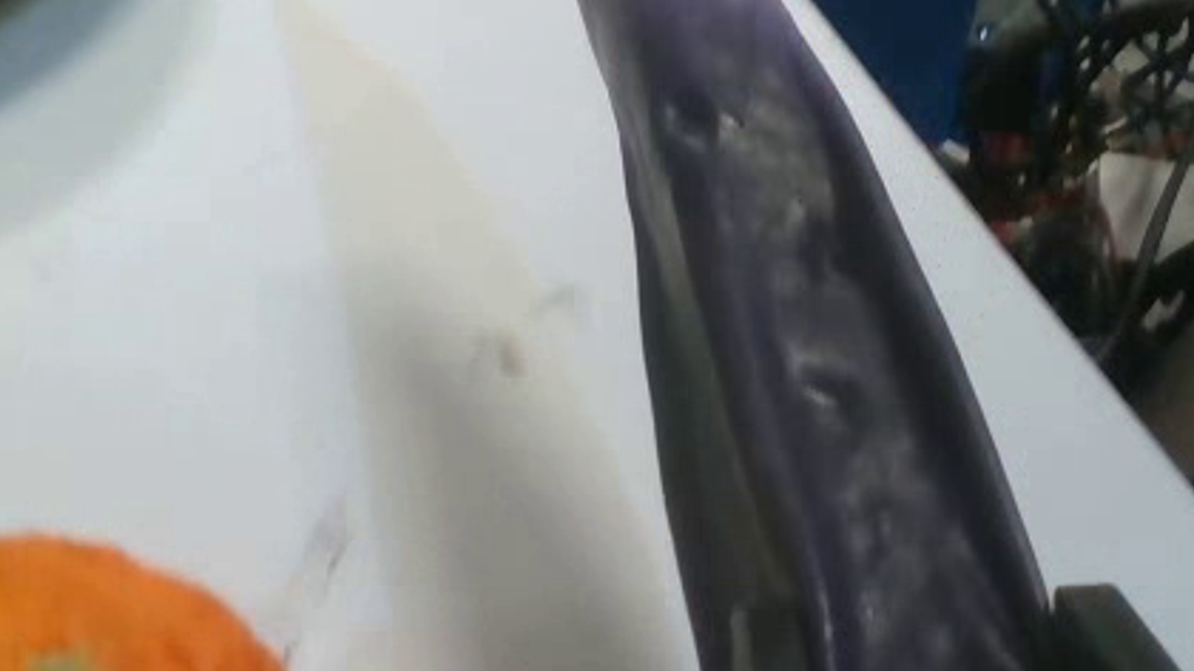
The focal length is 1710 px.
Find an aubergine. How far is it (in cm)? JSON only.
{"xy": [862, 587], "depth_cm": 17.9}
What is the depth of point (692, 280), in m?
0.197
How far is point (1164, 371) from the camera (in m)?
0.648
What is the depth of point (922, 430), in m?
0.189
